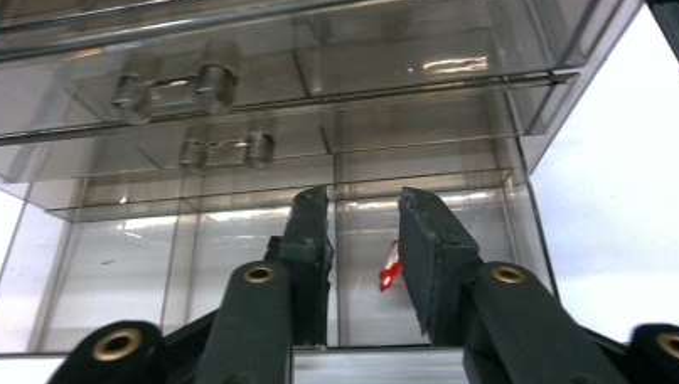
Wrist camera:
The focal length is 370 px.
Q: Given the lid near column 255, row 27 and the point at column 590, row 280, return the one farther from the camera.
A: The point at column 590, row 280
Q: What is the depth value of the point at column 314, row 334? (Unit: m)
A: 0.077 metres
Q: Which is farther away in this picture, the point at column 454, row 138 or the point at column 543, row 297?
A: The point at column 454, row 138
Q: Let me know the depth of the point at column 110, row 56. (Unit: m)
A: 0.100 metres
